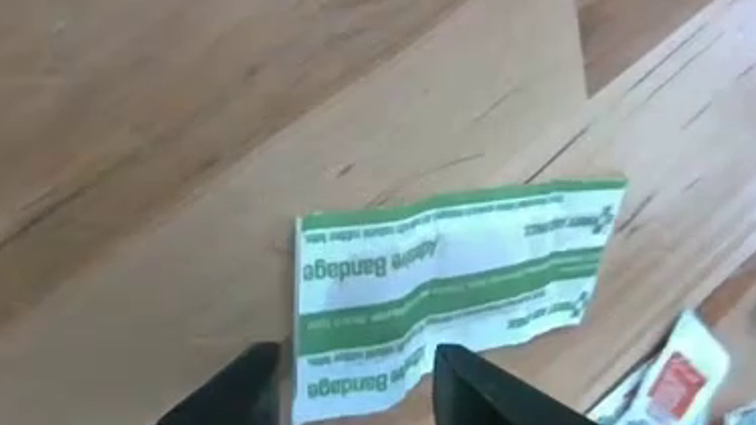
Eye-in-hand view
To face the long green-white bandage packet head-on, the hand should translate 2 cm to the right and 1 cm up.
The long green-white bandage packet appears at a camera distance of 12 cm.
